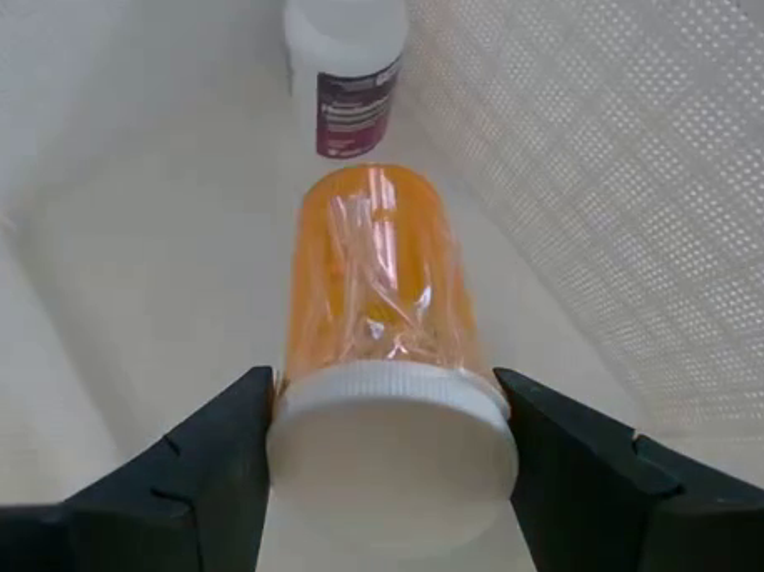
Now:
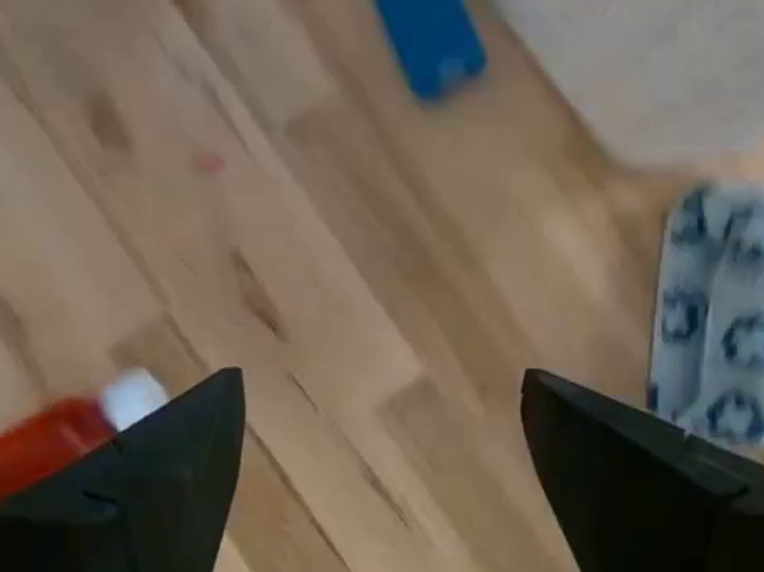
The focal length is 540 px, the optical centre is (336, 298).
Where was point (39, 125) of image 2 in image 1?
out of view
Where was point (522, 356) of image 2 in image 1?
out of view
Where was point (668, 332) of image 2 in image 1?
out of view
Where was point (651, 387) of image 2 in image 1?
out of view
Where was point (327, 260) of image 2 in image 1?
out of view
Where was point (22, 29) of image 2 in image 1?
out of view
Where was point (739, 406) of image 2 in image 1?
out of view
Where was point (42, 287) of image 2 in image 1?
out of view
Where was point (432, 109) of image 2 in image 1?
out of view
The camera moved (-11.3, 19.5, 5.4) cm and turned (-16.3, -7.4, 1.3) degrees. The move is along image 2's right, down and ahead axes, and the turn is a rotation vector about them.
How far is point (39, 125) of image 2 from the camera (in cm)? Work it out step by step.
Same point in image 1: out of view, so can't triangulate
Depth ≈ 28.6 cm
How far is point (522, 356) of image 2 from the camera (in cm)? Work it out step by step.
Same point in image 1: out of view, so can't triangulate
Depth ≈ 26.7 cm
